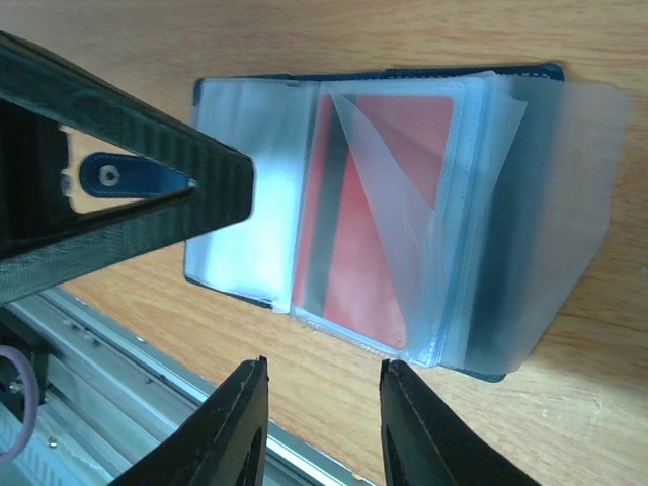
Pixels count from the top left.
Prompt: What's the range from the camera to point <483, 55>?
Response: 13.3 cm

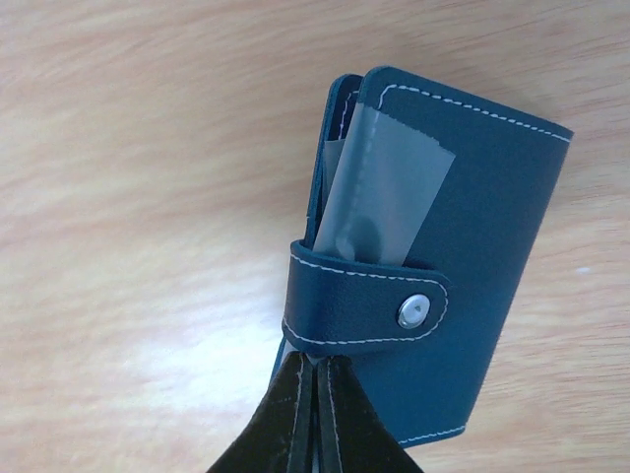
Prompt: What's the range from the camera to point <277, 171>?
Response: 13.1 cm

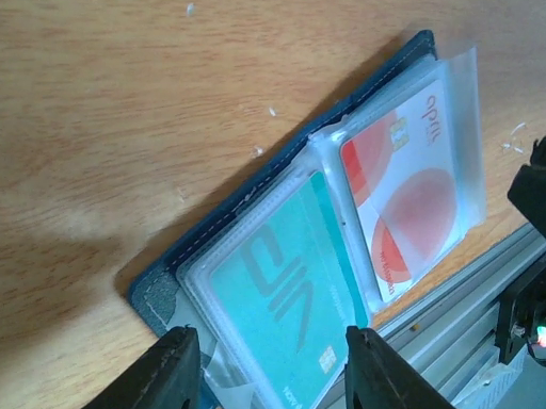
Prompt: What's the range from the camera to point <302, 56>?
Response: 13.9 cm

